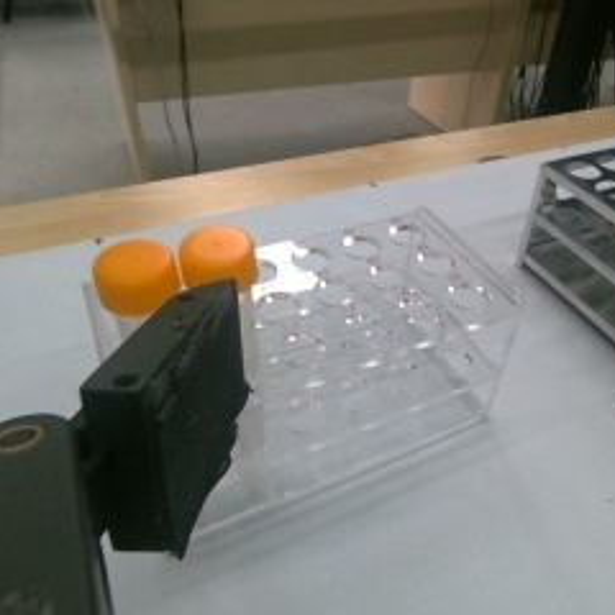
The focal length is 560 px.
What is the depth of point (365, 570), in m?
0.209
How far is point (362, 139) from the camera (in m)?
2.077
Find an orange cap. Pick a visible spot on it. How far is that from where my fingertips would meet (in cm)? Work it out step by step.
Where the fingertips would meet: pixel (423, 344), depth ≈ 11.4 cm
Orange cap: pixel (137, 280), depth ≈ 14.1 cm
Ahead = object depth − fingertip depth = 14.1 − 11.4 = 2.7 cm
Right of the fingertips ≈ -7.0 cm
Down from the fingertips ≈ -1.4 cm
Distance = √(ahead² + right² + down²) = √(2.7² + (-7.0)² + (-1.4)²) = 7.6 cm
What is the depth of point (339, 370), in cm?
19.5
